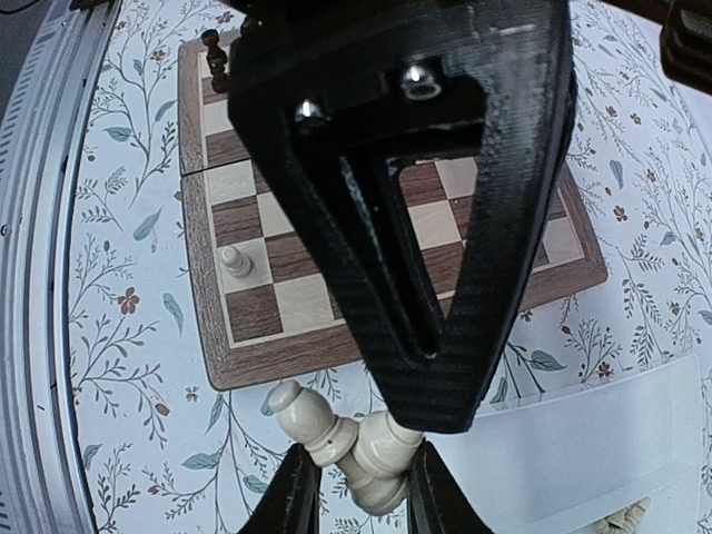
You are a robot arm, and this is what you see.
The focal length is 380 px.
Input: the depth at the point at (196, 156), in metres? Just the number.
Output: 0.24
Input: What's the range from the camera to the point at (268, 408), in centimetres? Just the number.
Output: 23
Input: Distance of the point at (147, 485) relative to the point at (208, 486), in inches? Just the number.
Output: 2
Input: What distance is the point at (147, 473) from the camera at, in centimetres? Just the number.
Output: 21
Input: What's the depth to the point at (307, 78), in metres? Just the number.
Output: 0.06
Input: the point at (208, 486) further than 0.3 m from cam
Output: No.
